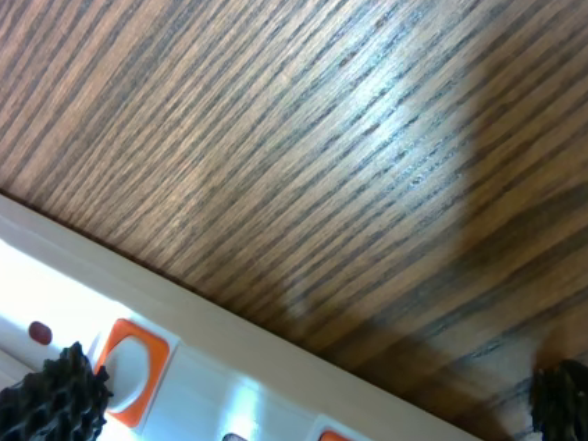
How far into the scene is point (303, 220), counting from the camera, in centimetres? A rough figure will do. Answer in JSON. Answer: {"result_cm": 11}
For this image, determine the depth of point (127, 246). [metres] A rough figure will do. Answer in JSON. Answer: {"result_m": 0.13}
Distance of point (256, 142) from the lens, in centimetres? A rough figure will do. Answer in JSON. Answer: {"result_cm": 10}
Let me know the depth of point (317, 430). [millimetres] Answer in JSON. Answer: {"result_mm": 94}
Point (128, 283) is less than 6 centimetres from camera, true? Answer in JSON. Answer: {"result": false}
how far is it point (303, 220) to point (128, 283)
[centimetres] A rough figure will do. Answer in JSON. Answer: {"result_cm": 5}
